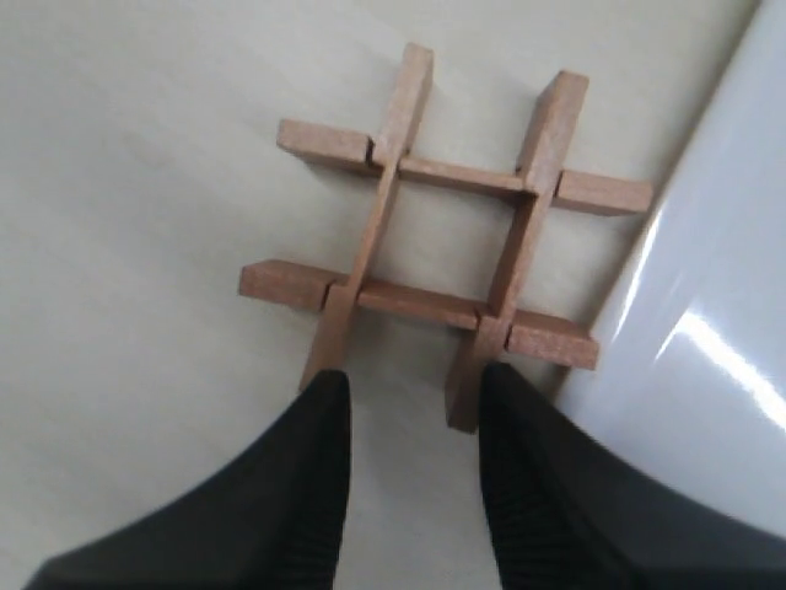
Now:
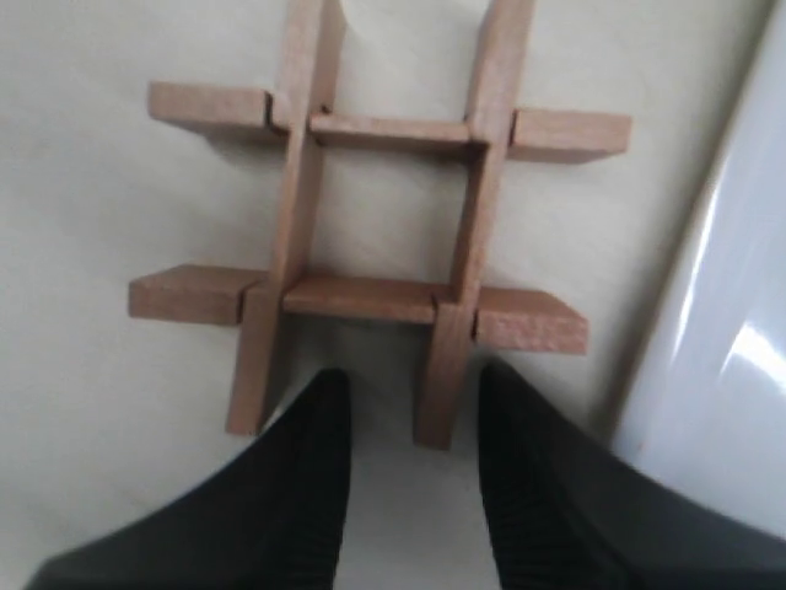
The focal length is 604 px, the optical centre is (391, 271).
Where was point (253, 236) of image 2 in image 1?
[334, 244]
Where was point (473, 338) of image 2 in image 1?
[505, 345]
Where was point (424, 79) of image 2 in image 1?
[485, 132]
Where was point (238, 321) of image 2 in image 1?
[321, 308]
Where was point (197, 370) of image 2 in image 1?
[276, 347]
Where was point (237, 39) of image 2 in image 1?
[340, 87]
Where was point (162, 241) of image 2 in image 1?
[261, 241]
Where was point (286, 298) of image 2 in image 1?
[362, 295]
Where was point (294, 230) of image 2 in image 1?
[375, 244]
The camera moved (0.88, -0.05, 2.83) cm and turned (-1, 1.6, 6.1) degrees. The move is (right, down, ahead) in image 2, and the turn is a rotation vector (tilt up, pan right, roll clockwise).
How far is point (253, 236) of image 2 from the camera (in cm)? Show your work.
In image 1: (334, 244)
Lens distortion: small
With the camera's turn undone = (334, 244) rotated by (1, -1.6, -6.1) degrees = (314, 240)
Disparity in x = 314 - 253 = 61 px
Pixels from centre = 314 - 391 = -77 px
Depth = (focal length * move right - pixels from centre * move ahead) / disparity = (604 * 0.88 - (-77) * 2.83) / 61 = (531.52 - (-217.91)) / 61 = 749.43 / 61 = 12.3 cm
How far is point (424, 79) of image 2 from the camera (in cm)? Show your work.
In image 1: (485, 132)
Lens distortion: small
With the camera's turn undone = (485, 132) rotated by (1, -1.6, -6.1) degrees = (452, 113)
Disparity in y = 113 - 79 = 34 px
Pixels from centre = 113 - 271 = -158 px
Depth = (focal length * move down - pixels from centre * move ahead) / disparity = (604 * (-0.05) - (-158) * 2.83) / 34 = (-30.2 - (-447.14)) / 34 = 416.94 / 34 = 12.3 cm
